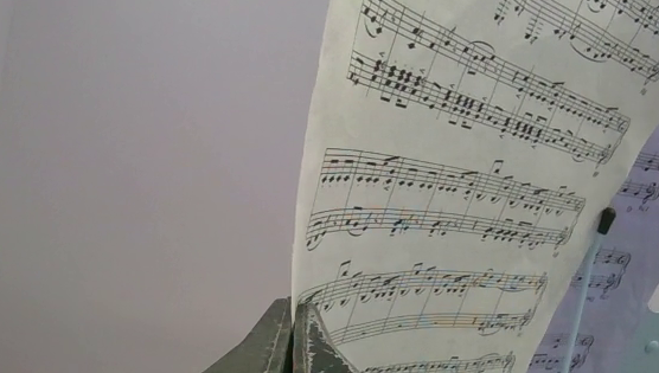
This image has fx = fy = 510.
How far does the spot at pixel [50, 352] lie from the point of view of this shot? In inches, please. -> 26.3 inches
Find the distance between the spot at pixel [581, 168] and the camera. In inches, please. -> 8.1 inches
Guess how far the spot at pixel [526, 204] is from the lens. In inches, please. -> 7.6 inches
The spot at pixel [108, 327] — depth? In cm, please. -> 67.1 centimetres
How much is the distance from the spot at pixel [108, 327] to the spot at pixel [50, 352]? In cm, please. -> 8.8 centimetres
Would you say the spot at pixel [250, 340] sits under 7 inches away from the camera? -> yes
